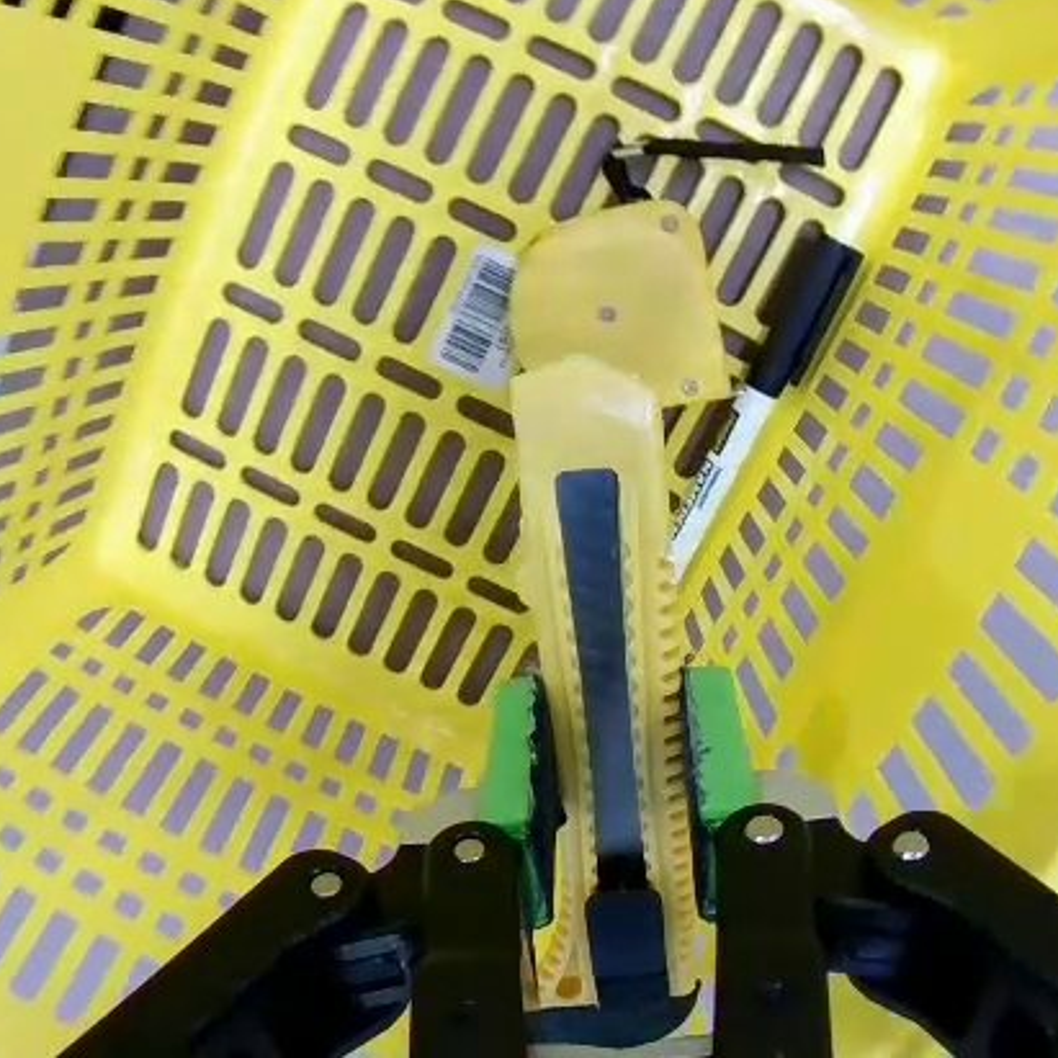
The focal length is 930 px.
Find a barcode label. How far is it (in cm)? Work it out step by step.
Position in the image: (480, 315)
Endpoints: (466, 374), (512, 259)
Size in pixels = √((512 − 466)² + (374 − 259)²) = 124 px
Actual size ≈ 3.7 cm
Distance from the camera = focal length × actual size / size in pixels = 930 × 3.7 / 124 = 27.8 cm
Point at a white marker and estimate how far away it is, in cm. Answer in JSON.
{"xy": [768, 374], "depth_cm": 26.9}
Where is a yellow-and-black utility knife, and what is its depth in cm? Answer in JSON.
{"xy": [611, 521], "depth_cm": 13.1}
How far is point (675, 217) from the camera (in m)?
0.248
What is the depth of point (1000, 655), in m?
0.149
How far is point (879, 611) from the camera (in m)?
0.190
